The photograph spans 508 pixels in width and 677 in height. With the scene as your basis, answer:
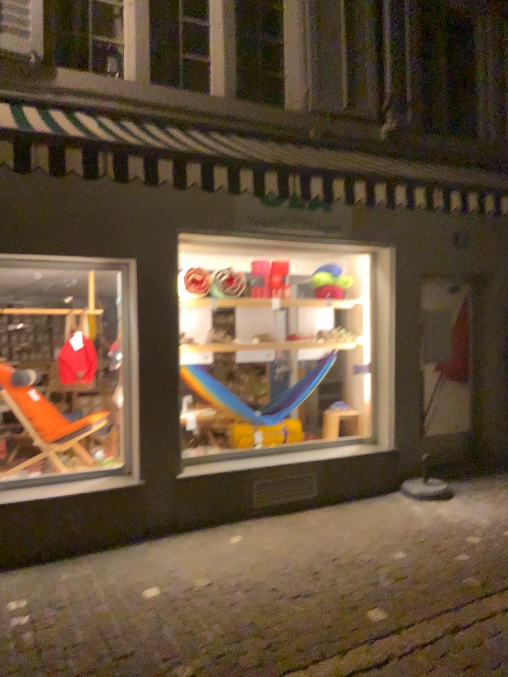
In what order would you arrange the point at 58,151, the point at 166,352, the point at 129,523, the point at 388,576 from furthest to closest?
the point at 166,352 → the point at 129,523 → the point at 388,576 → the point at 58,151

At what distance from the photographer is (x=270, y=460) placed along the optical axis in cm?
497

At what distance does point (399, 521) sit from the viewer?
4.58 meters

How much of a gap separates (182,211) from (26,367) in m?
1.75

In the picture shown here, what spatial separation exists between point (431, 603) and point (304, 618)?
793mm

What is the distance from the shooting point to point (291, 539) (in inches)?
172

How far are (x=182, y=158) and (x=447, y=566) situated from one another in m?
3.18

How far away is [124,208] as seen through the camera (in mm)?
4449

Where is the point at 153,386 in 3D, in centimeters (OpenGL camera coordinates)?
(-83, -46, -474)

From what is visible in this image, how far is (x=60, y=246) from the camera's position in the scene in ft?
14.0

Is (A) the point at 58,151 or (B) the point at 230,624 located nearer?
(A) the point at 58,151

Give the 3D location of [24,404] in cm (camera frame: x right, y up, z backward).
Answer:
(-178, -57, -442)

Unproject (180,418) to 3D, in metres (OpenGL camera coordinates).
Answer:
(-0.60, -0.71, -4.65)

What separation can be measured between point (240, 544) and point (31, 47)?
3.93 metres

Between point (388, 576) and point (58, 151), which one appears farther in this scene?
point (388, 576)

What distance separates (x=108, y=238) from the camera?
14.5 feet

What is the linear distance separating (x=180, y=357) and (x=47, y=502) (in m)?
1.45

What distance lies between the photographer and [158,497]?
4.56 m

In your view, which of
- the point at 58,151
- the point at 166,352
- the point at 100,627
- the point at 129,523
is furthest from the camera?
the point at 166,352

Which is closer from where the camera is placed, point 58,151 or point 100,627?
point 58,151

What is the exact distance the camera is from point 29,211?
4148 millimetres

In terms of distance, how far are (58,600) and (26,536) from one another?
71 centimetres

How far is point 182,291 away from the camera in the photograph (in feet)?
15.1
